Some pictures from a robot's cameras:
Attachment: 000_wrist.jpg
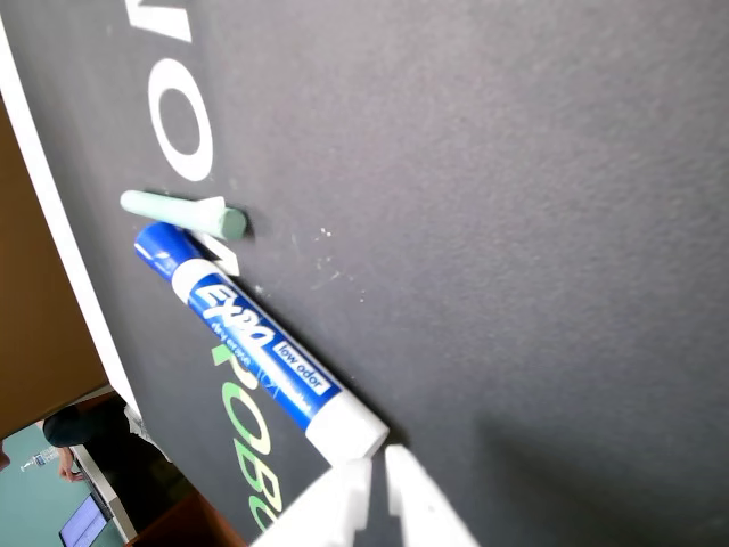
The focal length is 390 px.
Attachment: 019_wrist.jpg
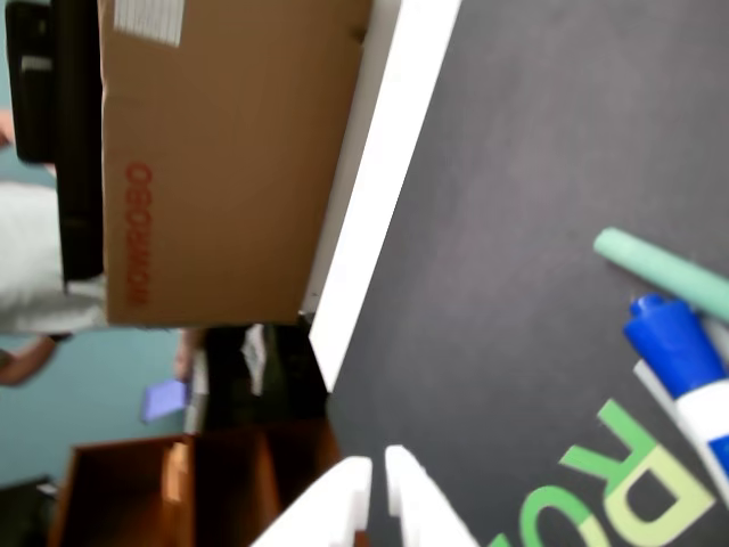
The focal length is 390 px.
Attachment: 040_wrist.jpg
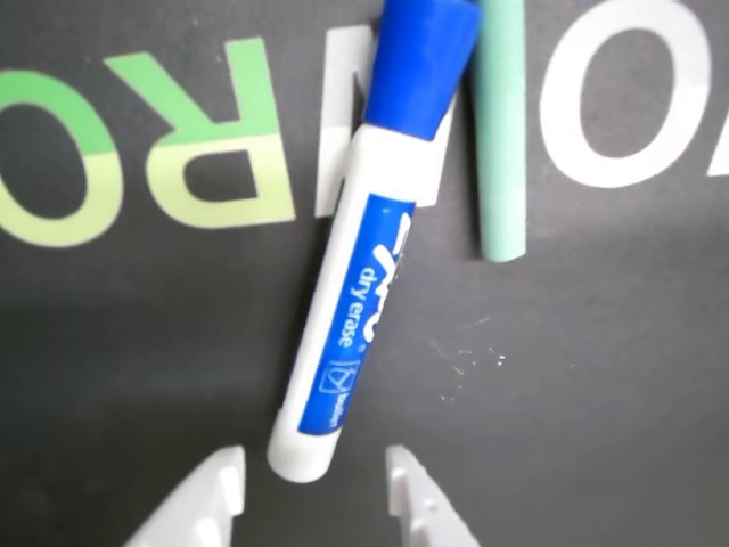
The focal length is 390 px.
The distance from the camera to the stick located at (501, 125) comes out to 0.081 m.
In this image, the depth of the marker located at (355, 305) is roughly 0.087 m.
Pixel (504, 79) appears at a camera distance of 0.078 m.
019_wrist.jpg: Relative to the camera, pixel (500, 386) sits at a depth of 0.180 m.
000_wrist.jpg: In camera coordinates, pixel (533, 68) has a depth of 0.061 m.
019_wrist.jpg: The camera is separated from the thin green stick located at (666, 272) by 0.115 m.
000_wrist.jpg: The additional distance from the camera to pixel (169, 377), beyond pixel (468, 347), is 0.168 m.
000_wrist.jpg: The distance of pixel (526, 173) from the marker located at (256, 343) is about 0.092 m.
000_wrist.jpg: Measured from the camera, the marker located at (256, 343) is 0.124 m away.
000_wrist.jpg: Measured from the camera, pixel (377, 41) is 0.076 m away.
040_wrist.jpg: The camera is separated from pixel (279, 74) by 0.084 m.
